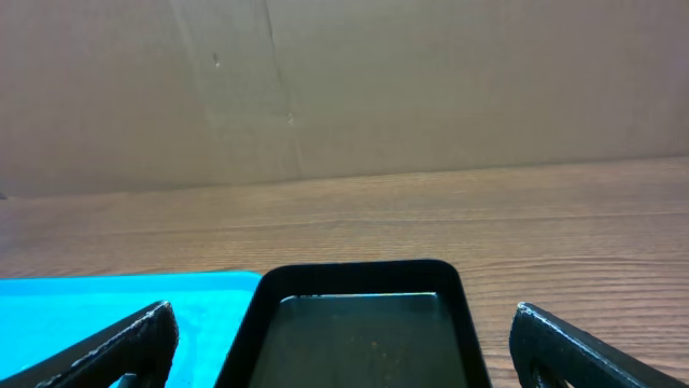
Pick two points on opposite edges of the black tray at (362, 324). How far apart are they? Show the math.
Physical size ≈ 18.8 cm
Edge pixels: (242, 323), (472, 323)
Size in pixels = 472 - 242 = 230 px
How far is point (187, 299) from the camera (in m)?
0.386
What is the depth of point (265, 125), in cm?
61.1
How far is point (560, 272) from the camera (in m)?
0.356
